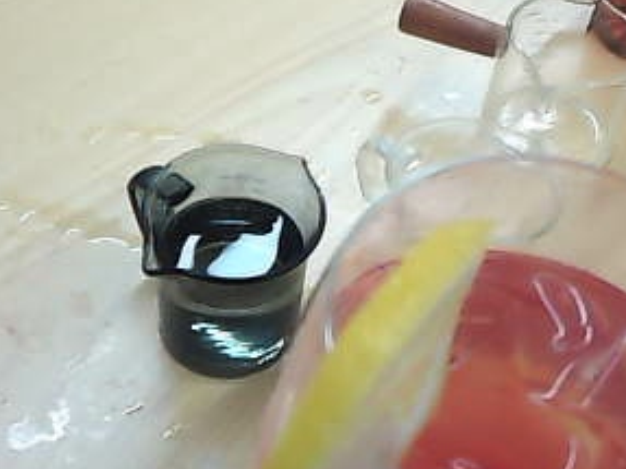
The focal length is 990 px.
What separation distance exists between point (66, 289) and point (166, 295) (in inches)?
1.86

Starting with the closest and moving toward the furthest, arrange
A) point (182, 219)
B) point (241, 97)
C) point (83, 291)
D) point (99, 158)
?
point (182, 219), point (83, 291), point (99, 158), point (241, 97)

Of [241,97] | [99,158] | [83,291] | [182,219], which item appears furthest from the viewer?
[241,97]

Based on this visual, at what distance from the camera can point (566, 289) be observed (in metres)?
0.166

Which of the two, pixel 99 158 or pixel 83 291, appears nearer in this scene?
pixel 83 291

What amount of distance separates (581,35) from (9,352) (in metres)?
0.295

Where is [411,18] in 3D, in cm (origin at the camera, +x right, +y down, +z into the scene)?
(4.3, -9.5, 42.6)

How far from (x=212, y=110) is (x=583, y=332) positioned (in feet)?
0.972

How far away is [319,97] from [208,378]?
0.152 m

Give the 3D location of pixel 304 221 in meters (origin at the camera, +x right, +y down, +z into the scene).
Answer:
(-0.003, -0.004, 0.336)

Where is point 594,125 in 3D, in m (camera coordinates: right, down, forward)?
(0.130, -0.050, 0.450)

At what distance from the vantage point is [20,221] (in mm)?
387

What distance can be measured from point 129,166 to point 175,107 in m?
0.040

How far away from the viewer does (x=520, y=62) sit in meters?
0.459

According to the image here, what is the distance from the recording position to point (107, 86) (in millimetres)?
438

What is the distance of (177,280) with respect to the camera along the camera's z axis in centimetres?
32.2

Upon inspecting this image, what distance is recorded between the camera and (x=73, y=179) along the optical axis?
403 millimetres

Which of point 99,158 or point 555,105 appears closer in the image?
point 99,158

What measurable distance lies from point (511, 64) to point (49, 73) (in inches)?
8.32

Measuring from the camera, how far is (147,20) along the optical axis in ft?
1.542

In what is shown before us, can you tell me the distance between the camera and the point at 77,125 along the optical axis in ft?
1.384

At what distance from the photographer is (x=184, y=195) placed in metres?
0.341

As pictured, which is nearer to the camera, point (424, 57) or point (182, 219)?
point (182, 219)
